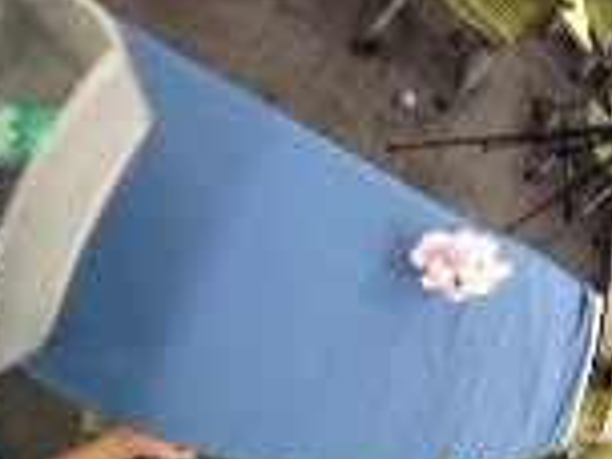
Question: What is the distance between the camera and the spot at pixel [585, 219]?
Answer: about 185.6 cm

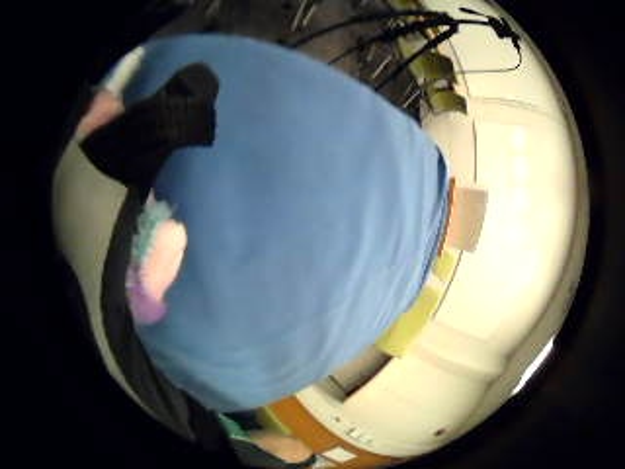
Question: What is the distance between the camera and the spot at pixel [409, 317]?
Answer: about 71.1 cm

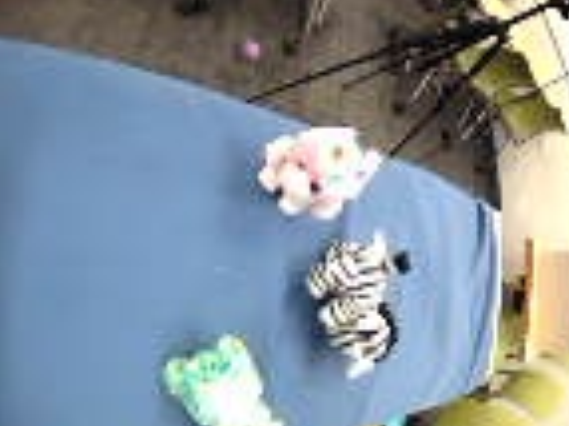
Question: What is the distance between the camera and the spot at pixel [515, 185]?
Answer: about 232.5 cm

